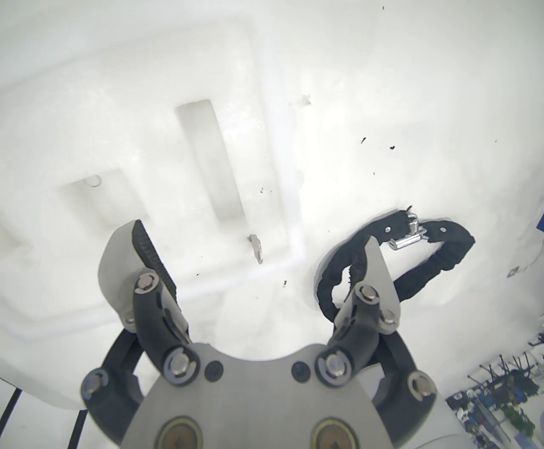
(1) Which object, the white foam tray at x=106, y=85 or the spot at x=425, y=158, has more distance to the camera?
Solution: The spot at x=425, y=158.
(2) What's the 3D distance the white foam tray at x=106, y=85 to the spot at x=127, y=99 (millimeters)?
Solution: Roughly 16 mm in a straight line.
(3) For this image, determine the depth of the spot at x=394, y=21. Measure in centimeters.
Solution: 14.4 cm, roughly.
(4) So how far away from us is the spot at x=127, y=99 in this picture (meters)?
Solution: The camera is 0.141 m from the spot at x=127, y=99.
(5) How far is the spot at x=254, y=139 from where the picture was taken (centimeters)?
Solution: It's about 17.3 cm away.
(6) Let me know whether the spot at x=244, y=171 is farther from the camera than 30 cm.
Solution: no
